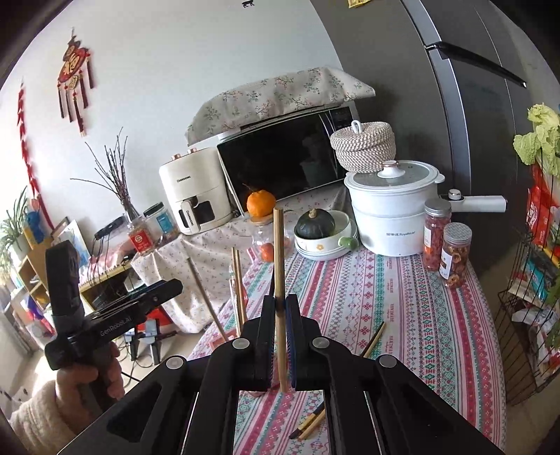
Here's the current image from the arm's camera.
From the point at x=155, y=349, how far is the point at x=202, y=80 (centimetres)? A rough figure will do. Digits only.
122
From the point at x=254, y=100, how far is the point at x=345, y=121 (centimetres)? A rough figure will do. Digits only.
29
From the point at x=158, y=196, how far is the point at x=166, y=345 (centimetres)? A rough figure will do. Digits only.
72
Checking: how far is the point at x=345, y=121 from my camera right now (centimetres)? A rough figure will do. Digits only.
58
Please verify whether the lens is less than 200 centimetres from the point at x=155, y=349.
Yes
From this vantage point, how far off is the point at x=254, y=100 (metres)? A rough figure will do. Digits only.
0.51
